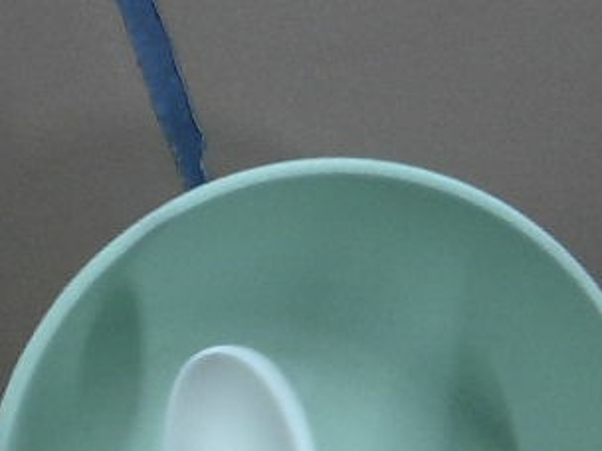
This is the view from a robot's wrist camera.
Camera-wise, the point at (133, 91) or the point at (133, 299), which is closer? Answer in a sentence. Depth-wise, of the point at (133, 91) and the point at (133, 299), the nearer is the point at (133, 299).
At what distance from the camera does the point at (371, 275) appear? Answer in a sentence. The estimated depth of the point at (371, 275) from the camera is 0.216 m.
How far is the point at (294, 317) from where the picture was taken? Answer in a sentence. The camera sees the point at (294, 317) at a depth of 0.221 m.
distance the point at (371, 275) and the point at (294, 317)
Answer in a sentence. The 3D distance between the point at (371, 275) and the point at (294, 317) comes to 0.021 m.
